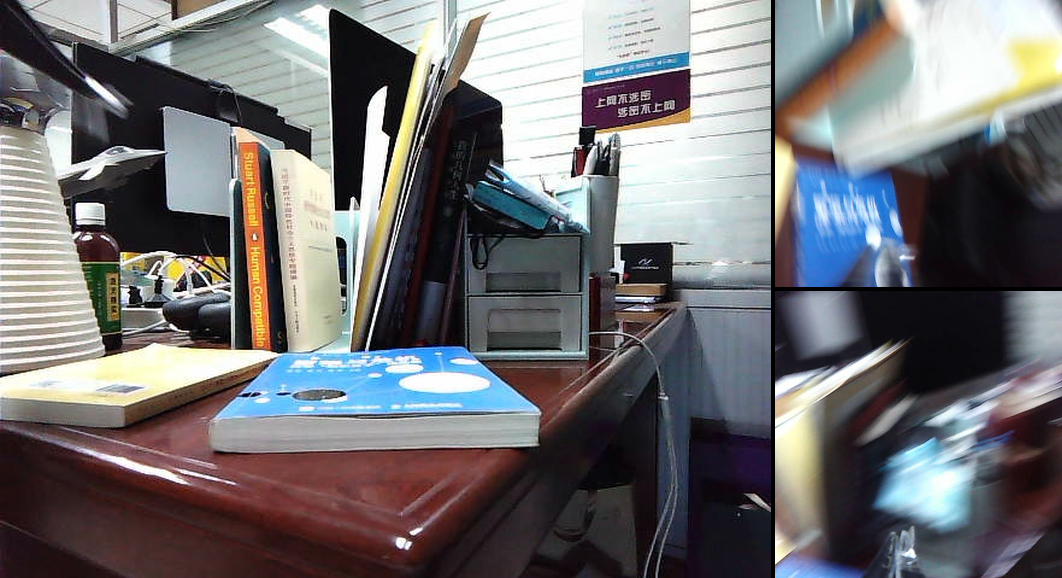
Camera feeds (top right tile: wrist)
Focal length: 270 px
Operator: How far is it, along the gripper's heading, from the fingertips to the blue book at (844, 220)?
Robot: Around 0.181 meters forward.
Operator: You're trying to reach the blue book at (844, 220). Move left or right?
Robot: Left.
